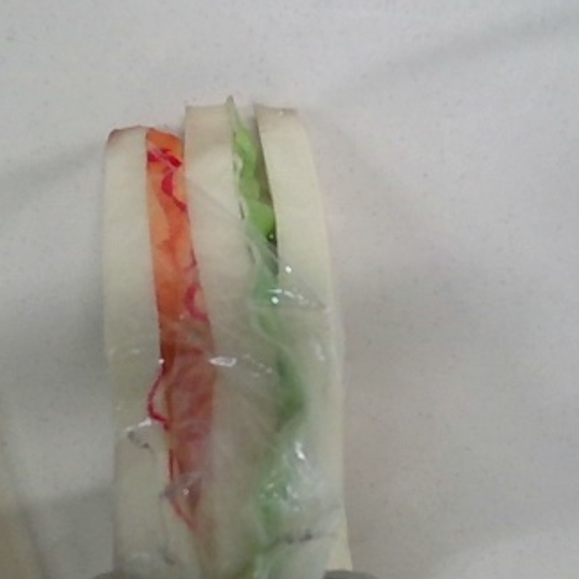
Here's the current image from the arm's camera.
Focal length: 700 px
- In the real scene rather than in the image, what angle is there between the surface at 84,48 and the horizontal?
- Around 0°
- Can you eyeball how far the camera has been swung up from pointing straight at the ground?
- Around 11°
